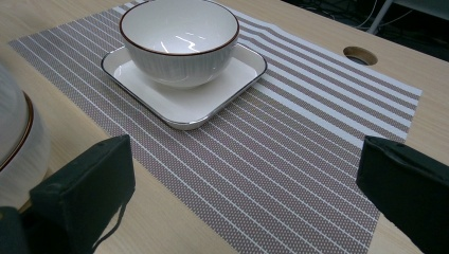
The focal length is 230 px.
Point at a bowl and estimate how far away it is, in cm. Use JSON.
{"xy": [156, 23], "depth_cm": 25.5}
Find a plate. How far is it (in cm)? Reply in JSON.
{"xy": [184, 108], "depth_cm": 24.2}
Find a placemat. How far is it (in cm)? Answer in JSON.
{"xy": [259, 169], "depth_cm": 20.4}
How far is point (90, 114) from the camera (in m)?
0.23
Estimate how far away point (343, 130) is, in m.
0.24
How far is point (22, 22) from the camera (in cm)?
32.9
